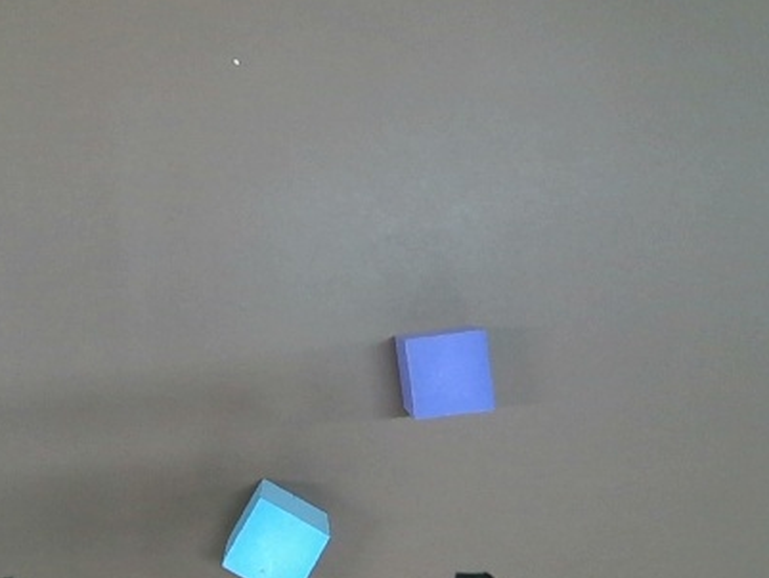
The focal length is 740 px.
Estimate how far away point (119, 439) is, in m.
0.602
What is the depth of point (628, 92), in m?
0.586
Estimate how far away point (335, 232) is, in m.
0.594
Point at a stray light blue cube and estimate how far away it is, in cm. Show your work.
Pixel: (276, 542)
Endpoints: (239, 521), (317, 563)
Apparent size = √((317 − 239)² + (563 − 521)²) = 89 px
Real size ≈ 6.5 cm
Distance from the camera = focal length × real size / apparent size = 740 × 6.5 / 89 = 54.0 cm
